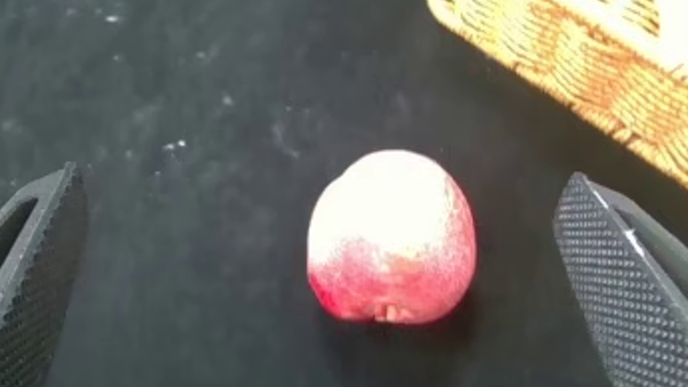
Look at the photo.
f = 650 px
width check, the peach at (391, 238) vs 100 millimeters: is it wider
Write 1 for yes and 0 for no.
0

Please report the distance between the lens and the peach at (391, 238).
Around 0.240 meters.

